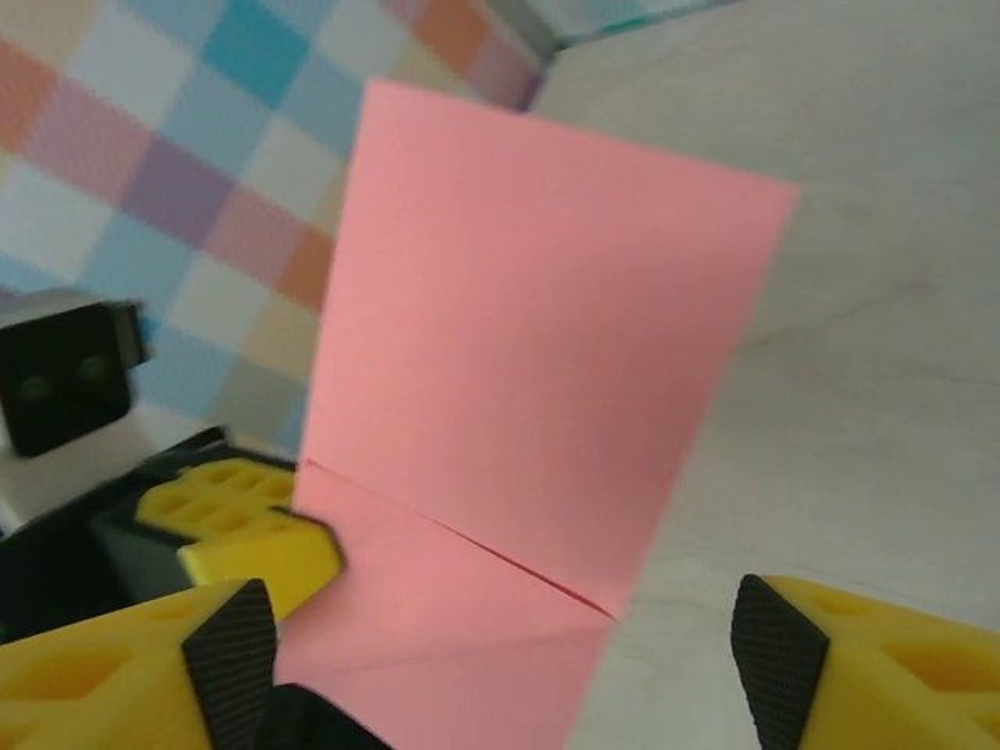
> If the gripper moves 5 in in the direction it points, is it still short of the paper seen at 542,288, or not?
No
